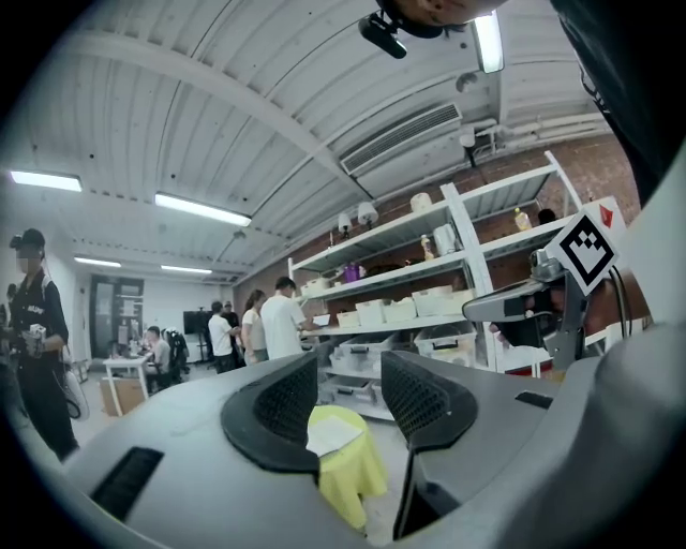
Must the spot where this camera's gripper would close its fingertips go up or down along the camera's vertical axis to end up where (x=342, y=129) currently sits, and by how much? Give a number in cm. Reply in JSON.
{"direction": "up", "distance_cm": 135.8}

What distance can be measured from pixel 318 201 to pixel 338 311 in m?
1.768

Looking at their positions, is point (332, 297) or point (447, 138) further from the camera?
point (332, 297)

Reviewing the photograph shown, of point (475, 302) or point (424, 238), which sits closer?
point (475, 302)

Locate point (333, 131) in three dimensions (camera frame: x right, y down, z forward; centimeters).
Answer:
(-14.8, -147.6, 136.6)

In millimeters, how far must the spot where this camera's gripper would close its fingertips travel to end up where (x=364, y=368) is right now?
1486

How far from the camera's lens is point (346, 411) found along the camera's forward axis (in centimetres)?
72.0

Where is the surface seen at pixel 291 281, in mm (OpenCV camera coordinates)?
(-638, 94, 1753)

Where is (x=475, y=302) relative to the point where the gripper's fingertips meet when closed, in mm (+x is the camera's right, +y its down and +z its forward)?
(155, -15, 65)

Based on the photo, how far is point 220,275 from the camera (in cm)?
428.4

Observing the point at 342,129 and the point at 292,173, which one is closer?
the point at 342,129

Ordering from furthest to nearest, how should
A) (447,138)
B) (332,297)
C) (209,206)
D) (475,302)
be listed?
(332,297), (209,206), (447,138), (475,302)

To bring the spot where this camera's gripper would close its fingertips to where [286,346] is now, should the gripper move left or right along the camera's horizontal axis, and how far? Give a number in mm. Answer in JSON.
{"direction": "left", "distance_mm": 569}

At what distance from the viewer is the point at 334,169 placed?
1629mm

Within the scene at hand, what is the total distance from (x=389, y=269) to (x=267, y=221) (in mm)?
2373

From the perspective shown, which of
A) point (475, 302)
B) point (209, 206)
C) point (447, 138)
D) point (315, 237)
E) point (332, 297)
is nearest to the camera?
point (475, 302)

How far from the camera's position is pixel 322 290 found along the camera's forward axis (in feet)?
5.857

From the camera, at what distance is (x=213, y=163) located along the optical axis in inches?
51.36

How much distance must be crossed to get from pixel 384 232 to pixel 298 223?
205.7 centimetres

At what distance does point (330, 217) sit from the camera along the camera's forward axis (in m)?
2.892

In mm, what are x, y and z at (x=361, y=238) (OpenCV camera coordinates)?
(132, -332, 1532)

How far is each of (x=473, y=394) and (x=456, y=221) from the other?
4.375ft

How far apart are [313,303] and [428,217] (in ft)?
7.322

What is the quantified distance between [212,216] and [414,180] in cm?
254.5

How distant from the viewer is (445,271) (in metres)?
1.639

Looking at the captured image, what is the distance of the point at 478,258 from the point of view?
941 millimetres

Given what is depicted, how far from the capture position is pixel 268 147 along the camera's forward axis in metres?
1.367
